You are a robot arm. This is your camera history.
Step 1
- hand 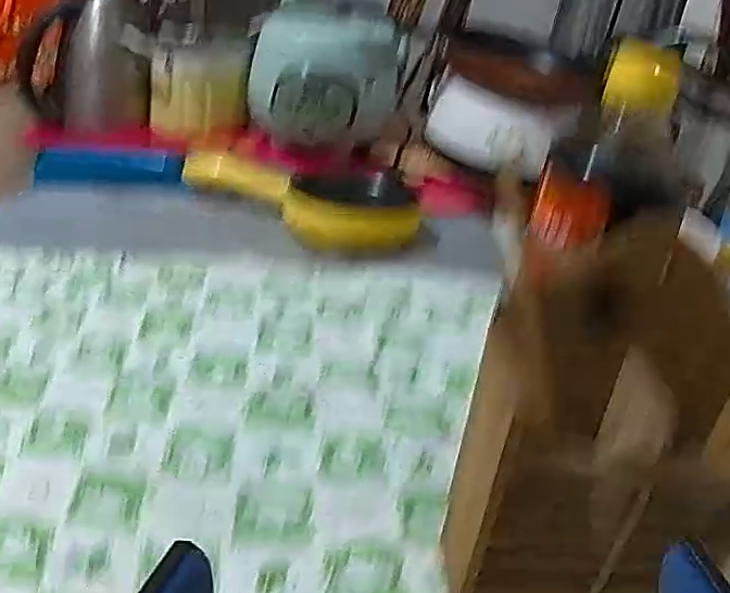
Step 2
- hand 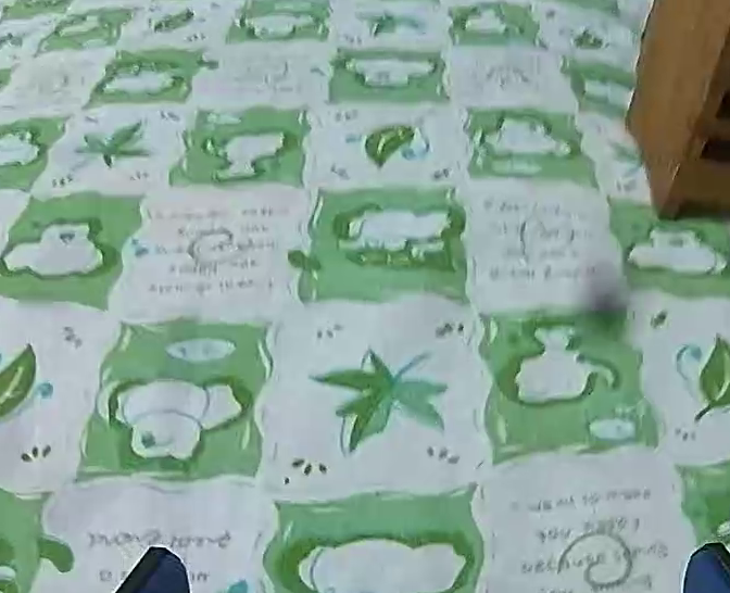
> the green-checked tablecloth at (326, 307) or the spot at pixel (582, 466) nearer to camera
spot at pixel (582, 466)
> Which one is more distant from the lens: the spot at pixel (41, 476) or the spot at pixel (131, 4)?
spot at pixel (131, 4)
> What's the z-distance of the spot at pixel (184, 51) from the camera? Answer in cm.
25.9
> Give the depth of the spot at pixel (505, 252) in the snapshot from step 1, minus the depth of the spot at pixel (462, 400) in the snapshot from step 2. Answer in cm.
58.7
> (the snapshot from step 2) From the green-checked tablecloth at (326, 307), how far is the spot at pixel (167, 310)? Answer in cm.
4.2
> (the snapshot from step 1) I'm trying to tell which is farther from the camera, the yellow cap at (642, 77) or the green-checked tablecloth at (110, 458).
green-checked tablecloth
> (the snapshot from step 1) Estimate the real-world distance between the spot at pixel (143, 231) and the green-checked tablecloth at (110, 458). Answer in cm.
36.2
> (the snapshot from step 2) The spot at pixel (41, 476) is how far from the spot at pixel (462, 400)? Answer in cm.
10.1
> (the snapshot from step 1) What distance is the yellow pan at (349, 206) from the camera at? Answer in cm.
69.3
